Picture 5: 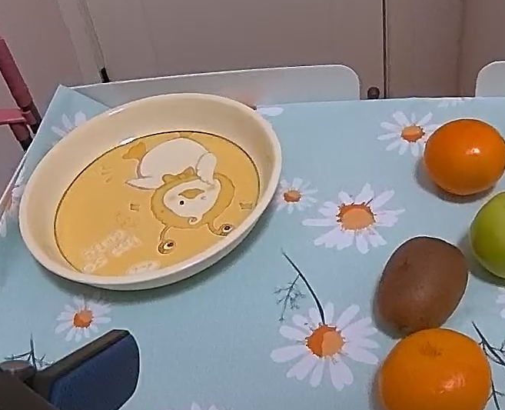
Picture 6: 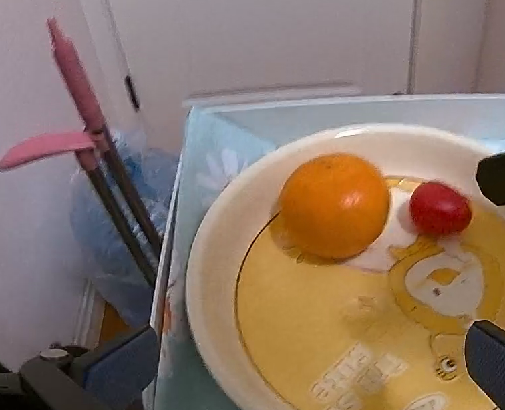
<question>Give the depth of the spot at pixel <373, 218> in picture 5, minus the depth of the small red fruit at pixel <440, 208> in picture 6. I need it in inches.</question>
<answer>5.8in</answer>
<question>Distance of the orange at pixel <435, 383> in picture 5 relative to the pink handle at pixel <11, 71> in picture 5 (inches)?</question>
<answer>22.4in</answer>
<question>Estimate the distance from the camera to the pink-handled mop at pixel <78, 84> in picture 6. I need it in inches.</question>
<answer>16.1in</answer>
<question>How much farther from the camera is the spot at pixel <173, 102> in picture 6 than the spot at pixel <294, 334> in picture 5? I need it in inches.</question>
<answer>40.4in</answer>
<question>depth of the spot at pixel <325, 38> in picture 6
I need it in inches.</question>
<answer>47.4in</answer>
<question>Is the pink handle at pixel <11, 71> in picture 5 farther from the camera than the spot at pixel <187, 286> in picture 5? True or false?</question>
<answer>true</answer>
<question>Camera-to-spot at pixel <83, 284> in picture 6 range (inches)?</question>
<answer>43.5in</answer>
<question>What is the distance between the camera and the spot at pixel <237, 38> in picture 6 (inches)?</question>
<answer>47.8in</answer>
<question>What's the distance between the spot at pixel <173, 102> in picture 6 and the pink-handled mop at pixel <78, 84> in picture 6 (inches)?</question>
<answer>38.5in</answer>
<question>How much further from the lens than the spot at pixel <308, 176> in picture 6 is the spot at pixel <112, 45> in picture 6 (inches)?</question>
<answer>38.3in</answer>
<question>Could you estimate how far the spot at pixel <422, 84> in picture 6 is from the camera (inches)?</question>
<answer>50.8in</answer>
